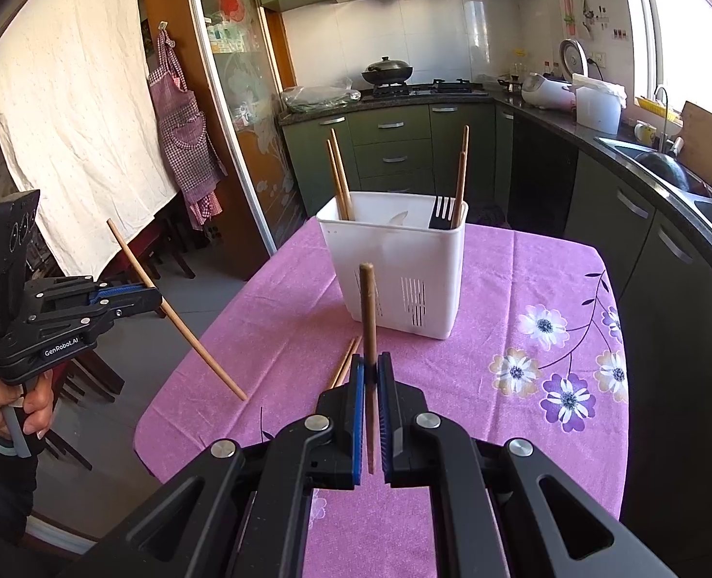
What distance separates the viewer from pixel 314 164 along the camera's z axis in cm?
174.2

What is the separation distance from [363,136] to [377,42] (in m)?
0.834

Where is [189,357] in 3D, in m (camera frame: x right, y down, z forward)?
(-0.255, 0.103, 0.397)

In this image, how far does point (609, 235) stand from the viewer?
628mm

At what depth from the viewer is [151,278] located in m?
2.025

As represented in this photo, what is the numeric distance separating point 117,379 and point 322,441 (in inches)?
74.39

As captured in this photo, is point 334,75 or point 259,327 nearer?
point 259,327

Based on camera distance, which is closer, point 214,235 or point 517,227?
point 517,227

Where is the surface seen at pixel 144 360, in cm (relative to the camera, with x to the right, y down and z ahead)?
(-126.1, 42.0, 141.2)

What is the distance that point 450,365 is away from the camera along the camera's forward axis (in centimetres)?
31.7

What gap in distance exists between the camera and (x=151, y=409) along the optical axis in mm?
332

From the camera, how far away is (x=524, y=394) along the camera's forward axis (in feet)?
0.878

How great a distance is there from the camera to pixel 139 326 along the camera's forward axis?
165.2 cm

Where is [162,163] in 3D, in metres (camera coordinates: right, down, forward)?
(-0.877, -0.566, 1.050)

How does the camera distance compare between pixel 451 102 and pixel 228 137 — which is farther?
pixel 451 102

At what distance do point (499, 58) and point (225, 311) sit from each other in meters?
2.355

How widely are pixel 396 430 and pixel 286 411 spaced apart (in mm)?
269

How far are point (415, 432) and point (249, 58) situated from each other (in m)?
1.800

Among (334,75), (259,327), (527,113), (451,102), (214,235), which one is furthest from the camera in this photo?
(214,235)

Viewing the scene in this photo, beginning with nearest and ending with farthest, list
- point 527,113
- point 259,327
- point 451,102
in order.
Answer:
point 259,327, point 527,113, point 451,102

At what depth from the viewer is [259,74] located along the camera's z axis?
51.96 inches

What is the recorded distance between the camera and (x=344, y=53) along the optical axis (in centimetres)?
162.4

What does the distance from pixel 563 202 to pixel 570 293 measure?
2.595 feet
